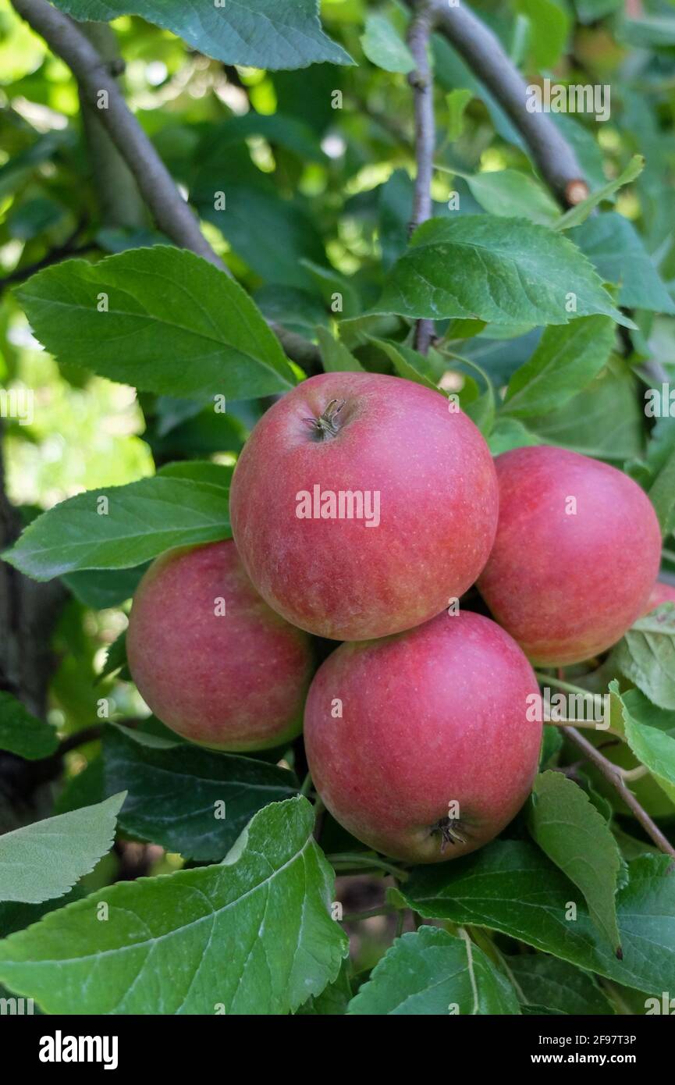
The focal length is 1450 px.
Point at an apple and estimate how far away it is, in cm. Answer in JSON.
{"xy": [363, 505], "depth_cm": 37.5}
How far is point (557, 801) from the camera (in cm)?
38.9
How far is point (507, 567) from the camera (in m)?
0.41
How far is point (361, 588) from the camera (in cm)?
37.6
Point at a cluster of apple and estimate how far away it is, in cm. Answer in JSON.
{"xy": [392, 598], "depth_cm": 37.9}
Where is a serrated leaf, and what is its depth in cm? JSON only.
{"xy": [158, 325], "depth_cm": 43.6}
